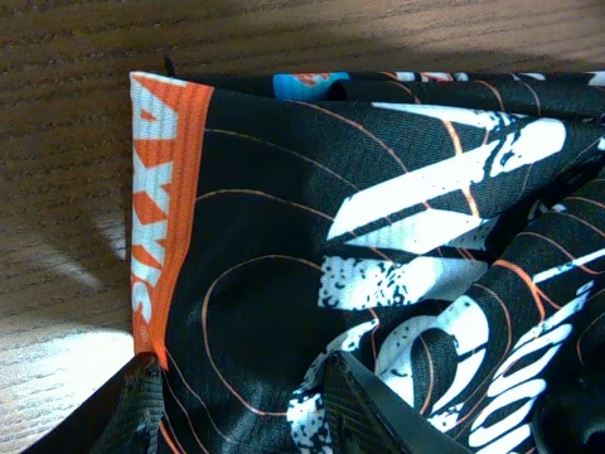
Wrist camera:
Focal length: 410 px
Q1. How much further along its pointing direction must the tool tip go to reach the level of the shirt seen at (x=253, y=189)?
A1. 0.006 m

